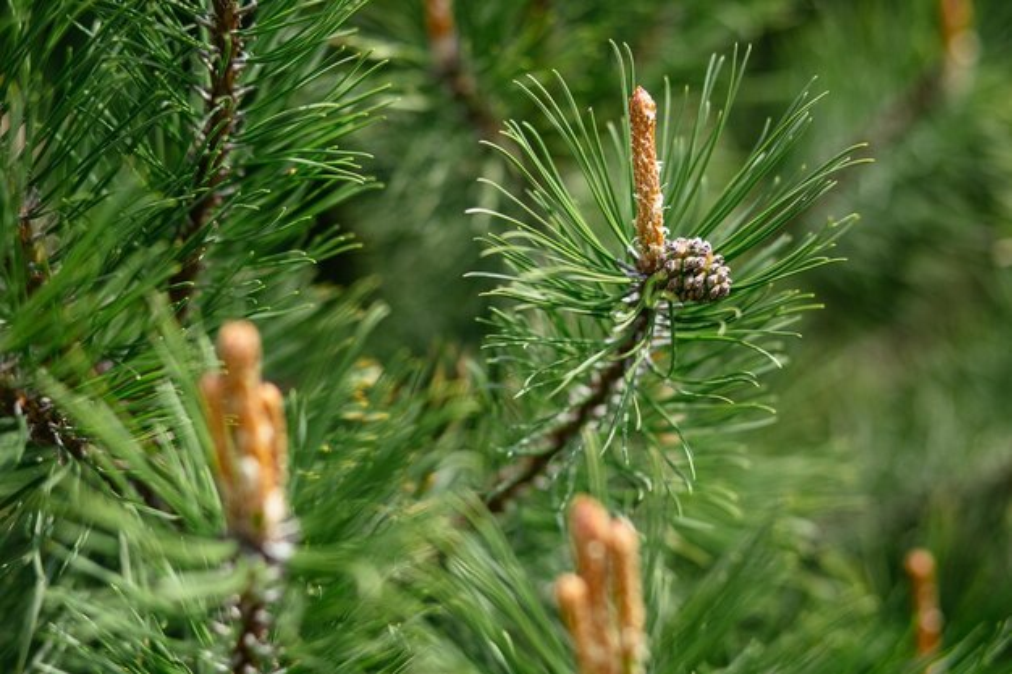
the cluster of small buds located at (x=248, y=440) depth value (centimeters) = 36.0
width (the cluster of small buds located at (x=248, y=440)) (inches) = 0.6
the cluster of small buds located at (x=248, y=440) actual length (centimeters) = 4.9
